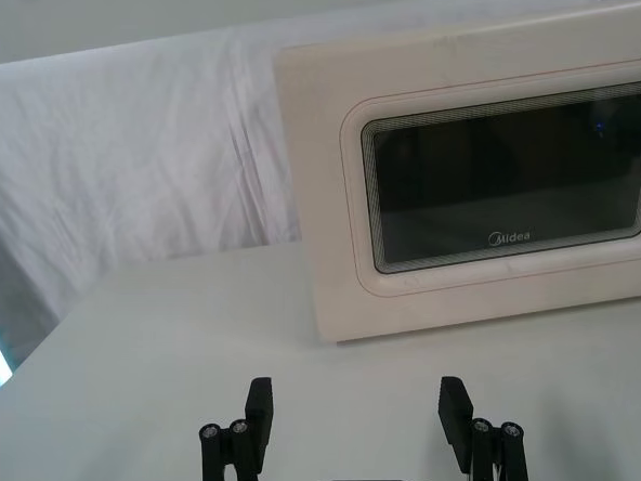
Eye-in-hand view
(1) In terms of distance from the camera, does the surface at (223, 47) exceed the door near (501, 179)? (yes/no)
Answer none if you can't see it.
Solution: yes
